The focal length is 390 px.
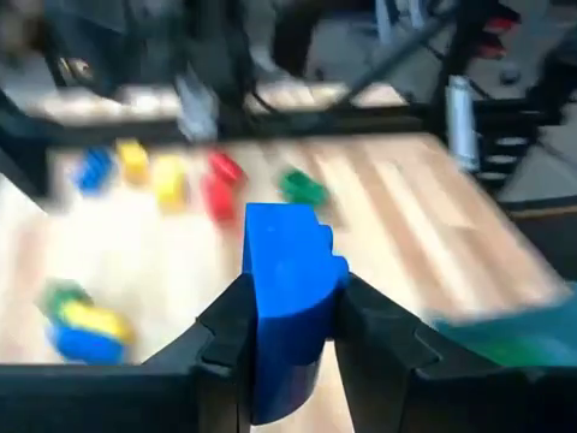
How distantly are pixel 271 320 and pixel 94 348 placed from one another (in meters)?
0.336

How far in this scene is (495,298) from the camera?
46.5 centimetres

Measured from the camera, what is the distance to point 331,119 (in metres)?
0.684

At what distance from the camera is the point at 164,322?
1.323 ft

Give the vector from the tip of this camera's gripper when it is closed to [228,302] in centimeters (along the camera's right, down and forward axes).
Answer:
(-1.4, -0.2, -2.9)

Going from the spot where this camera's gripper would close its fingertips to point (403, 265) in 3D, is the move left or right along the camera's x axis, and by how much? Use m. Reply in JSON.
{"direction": "right", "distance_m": 0.138}

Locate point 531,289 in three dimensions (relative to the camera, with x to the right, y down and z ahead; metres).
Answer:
(0.288, 0.087, 0.481)

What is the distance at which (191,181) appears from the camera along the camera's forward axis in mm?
571

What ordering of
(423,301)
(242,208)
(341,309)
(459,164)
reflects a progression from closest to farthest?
(341,309) → (423,301) → (242,208) → (459,164)

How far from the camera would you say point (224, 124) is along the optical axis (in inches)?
25.11

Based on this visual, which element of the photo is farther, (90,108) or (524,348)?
(90,108)

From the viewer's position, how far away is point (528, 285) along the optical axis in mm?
483

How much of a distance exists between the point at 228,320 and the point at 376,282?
41.6cm

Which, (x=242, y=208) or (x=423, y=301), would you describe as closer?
(x=423, y=301)

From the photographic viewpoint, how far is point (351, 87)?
0.629 meters

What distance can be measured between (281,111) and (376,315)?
0.653 meters

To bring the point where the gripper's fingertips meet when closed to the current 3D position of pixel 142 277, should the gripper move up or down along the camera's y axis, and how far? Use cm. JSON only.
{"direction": "down", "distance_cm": 5.1}

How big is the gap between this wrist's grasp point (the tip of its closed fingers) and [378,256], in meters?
0.402

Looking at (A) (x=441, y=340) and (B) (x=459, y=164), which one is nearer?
(A) (x=441, y=340)

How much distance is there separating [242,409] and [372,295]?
0.038 m

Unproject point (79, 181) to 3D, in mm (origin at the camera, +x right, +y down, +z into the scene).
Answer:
(-296, -50, 530)

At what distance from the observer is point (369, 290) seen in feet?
0.300

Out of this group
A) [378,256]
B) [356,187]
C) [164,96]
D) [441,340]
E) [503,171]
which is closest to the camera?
[441,340]

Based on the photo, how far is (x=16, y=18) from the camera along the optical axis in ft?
0.564

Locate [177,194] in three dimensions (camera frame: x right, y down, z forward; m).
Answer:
(-0.153, -0.030, 0.525)

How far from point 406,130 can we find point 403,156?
82 millimetres

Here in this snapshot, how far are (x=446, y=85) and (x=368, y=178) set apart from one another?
8.44 inches
